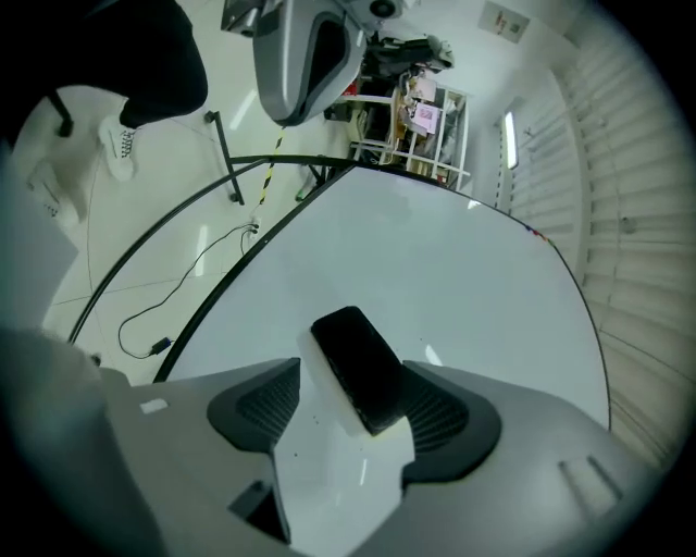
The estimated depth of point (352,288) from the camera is 21.0 centimeters.
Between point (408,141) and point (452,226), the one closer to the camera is point (452,226).
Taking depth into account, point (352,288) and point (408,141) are 285.0 centimeters apart.
